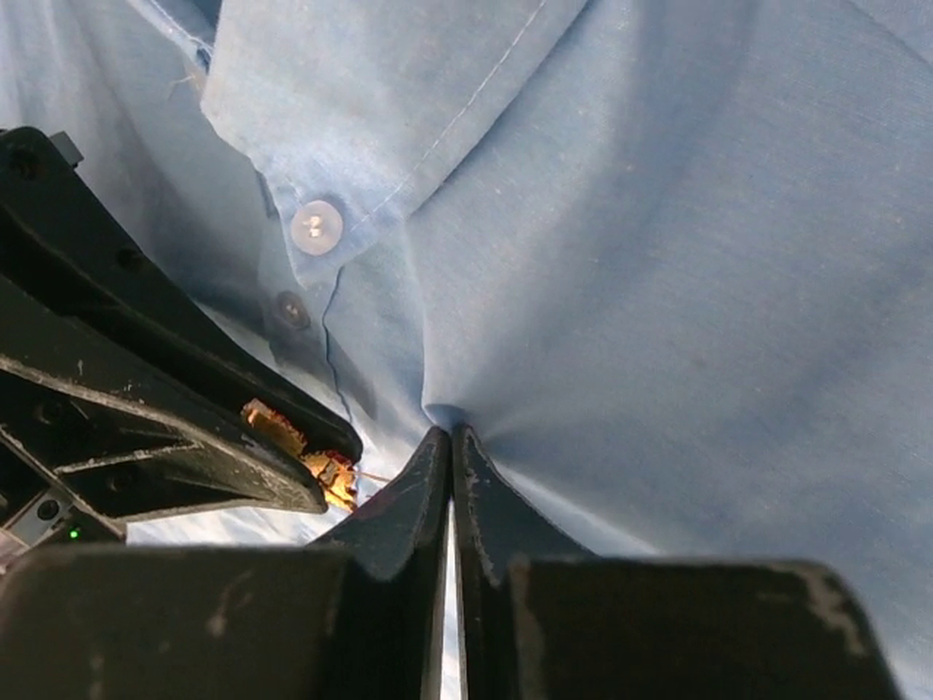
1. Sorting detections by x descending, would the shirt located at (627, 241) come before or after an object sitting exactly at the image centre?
before
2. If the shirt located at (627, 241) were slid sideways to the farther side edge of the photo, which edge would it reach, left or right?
left
